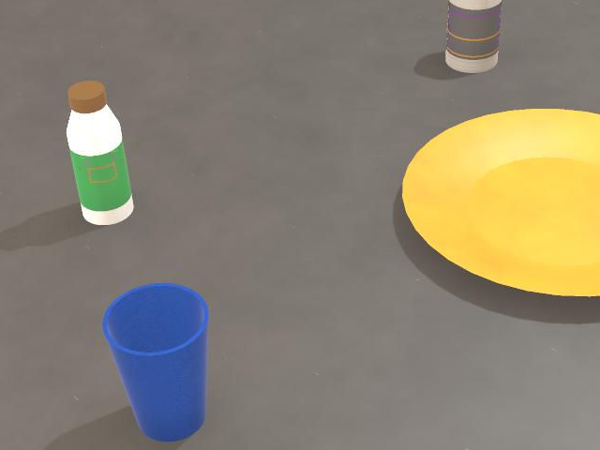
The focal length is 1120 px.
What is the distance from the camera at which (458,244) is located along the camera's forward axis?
2.957 feet

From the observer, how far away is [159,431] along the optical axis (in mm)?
759

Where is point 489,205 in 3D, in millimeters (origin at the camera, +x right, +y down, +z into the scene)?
(161, -16, 955)

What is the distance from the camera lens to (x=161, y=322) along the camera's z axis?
2.524 ft

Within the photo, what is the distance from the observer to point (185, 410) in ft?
2.46

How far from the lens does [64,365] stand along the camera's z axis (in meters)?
0.83

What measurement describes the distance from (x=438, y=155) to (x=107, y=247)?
302mm

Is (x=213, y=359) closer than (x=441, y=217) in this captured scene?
Yes

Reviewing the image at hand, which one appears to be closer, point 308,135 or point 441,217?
point 441,217

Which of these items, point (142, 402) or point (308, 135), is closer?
point (142, 402)

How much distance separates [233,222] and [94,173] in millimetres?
125

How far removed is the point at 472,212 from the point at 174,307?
0.30 meters

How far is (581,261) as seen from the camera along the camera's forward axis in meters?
0.89

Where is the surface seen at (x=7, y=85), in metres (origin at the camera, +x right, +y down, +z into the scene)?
(-0.304, -0.145, 1.157)

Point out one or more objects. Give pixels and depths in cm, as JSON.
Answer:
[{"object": "cup", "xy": [163, 375], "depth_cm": 71.6}, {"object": "plate", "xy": [544, 201], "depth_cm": 95.7}, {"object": "bottle", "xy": [97, 156], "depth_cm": 91.8}]

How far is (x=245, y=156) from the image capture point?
1.04 m

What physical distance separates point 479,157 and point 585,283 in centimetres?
18.9

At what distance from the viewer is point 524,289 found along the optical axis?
845mm
